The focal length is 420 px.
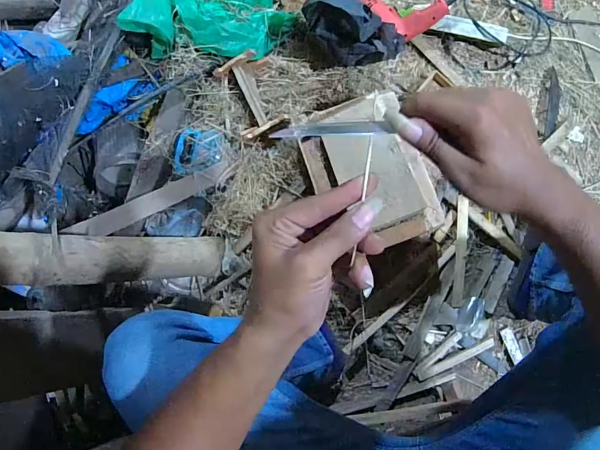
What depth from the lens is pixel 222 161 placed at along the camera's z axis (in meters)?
0.875

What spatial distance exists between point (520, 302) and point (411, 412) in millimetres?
334

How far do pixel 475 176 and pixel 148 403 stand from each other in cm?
37.9

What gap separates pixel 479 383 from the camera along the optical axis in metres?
0.791

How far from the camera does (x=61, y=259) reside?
0.564 metres

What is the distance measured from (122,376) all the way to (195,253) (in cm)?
43.3

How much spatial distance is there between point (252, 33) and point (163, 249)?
1.571ft

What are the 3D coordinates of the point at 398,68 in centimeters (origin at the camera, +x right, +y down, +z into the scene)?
(22.0, -33.8, 86.4)

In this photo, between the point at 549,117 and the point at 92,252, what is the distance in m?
0.939

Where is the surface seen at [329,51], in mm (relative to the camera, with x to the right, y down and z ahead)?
(59, -334, 769)

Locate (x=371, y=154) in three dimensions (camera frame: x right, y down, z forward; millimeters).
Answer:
(111, -106, 637)

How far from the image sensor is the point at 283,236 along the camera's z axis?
30.4cm

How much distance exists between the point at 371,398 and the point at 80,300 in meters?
0.708

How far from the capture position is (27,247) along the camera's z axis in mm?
511

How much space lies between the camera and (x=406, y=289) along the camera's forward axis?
84.2 cm

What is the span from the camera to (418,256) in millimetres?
830

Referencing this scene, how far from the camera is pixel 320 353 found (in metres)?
0.726

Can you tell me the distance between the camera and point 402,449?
1.651 ft
